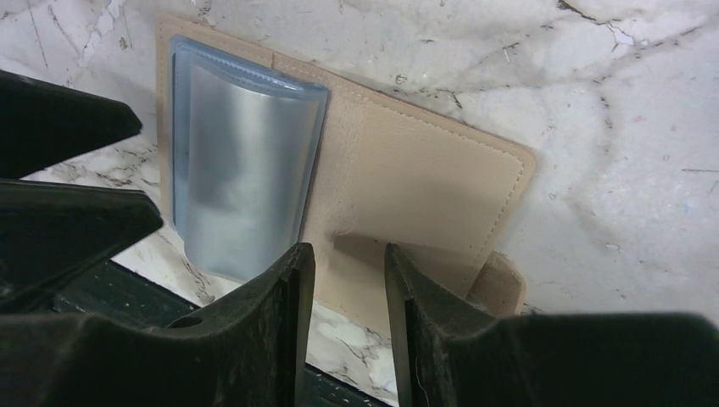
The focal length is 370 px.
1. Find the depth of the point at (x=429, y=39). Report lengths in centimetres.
about 11.8 centimetres
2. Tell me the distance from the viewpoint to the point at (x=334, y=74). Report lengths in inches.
about 5.3 inches
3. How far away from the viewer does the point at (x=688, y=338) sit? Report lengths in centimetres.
about 3.1 centimetres
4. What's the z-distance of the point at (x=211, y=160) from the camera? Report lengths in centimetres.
about 14.7 centimetres
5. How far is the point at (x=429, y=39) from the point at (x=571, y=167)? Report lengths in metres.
about 0.061 metres
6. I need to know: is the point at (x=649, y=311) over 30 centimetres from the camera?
nope
